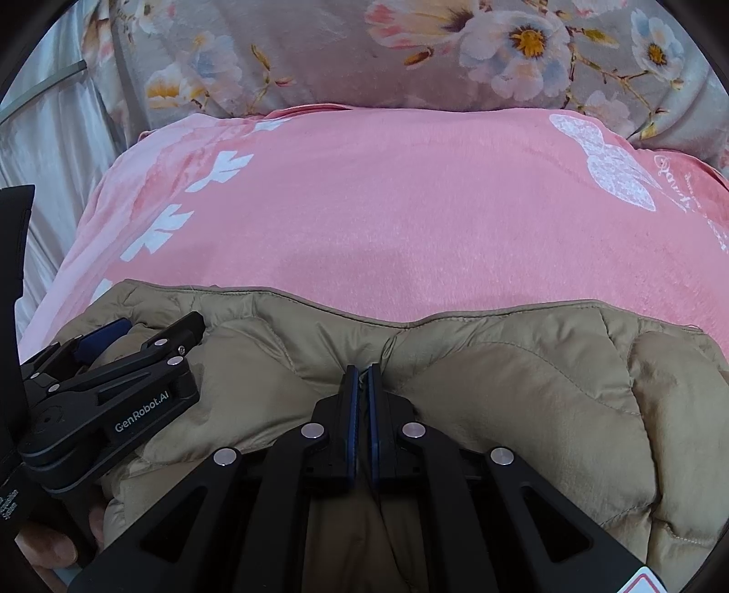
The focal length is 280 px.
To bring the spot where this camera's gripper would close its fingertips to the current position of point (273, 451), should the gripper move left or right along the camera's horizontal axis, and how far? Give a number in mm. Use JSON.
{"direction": "left", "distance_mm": 26}

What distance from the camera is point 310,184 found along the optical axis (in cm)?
27.8

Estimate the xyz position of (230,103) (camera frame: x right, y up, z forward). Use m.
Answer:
(-0.298, 0.446, 0.451)

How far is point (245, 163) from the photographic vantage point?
0.360m

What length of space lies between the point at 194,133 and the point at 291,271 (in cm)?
48.8

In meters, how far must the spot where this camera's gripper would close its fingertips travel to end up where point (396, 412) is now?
0.041

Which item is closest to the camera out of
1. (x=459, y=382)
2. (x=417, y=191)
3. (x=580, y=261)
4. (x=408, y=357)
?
(x=459, y=382)

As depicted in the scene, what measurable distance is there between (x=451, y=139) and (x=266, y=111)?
0.427 metres

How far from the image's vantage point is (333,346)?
13.6 centimetres

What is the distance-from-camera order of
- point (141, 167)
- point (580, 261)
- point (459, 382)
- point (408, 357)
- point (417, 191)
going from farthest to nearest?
1. point (141, 167)
2. point (417, 191)
3. point (580, 261)
4. point (408, 357)
5. point (459, 382)

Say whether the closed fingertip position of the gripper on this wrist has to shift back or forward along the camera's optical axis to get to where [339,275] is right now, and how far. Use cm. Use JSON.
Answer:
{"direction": "forward", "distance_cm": 6.4}

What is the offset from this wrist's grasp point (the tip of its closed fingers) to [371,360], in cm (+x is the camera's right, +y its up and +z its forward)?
(0.1, 1.0, 0.5)

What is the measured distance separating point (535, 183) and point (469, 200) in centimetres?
8.5

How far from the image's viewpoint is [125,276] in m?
0.242

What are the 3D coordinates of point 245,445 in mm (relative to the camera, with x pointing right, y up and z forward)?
(-48, -56, 96)

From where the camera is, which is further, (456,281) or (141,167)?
(141,167)

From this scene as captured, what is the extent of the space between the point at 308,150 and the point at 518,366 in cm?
36.0

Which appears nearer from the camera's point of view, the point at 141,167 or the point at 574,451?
the point at 574,451

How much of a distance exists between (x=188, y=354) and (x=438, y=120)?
16.03 inches

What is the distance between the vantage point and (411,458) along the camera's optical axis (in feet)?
0.229

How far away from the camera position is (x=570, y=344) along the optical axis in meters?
0.109

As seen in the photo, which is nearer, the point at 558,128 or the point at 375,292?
the point at 375,292

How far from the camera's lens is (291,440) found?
7.0 cm

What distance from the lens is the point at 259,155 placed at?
0.363 meters

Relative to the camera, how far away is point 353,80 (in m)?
0.386

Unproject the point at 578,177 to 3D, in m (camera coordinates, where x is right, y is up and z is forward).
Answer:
(0.237, 0.143, 0.225)

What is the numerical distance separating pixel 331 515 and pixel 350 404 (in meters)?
0.039
